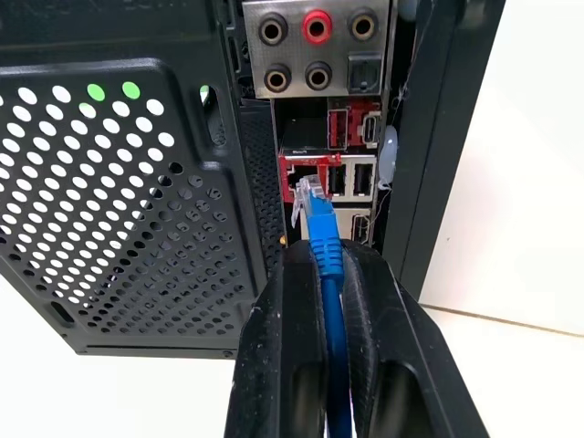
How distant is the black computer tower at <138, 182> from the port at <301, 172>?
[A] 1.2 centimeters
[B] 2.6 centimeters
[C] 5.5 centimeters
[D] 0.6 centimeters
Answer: [C] 5.5 centimeters
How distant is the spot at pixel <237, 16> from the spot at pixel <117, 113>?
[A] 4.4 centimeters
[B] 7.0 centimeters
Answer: [A] 4.4 centimeters
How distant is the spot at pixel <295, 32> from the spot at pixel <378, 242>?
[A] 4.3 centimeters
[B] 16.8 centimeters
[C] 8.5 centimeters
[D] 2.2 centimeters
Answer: [C] 8.5 centimeters
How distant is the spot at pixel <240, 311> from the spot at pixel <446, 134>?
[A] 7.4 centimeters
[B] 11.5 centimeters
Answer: [B] 11.5 centimeters
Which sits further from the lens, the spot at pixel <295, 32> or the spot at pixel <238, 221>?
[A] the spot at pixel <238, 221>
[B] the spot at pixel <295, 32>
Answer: [A] the spot at pixel <238, 221>
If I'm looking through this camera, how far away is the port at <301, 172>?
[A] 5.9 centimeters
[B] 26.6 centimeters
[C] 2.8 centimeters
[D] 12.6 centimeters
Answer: [D] 12.6 centimeters
